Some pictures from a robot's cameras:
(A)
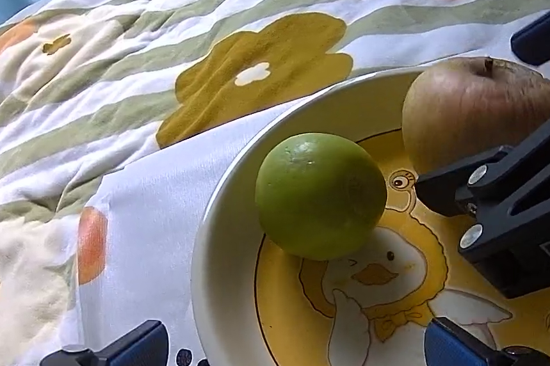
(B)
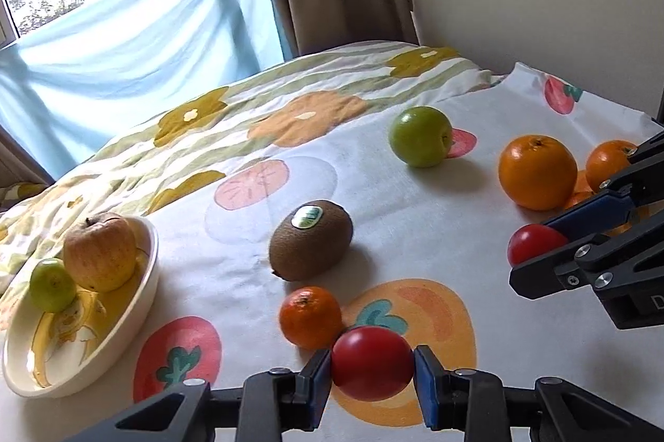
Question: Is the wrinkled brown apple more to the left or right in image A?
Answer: right

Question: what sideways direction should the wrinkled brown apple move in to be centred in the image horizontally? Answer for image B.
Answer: right

